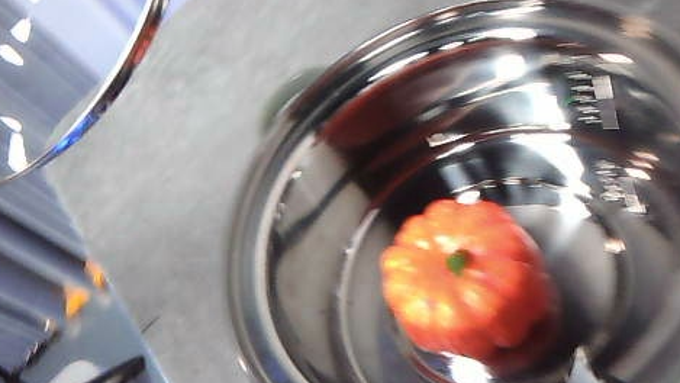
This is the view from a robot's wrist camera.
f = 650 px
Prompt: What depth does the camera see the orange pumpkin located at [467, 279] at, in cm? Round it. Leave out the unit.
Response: 30

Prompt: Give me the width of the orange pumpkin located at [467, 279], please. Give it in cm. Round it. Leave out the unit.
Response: 7

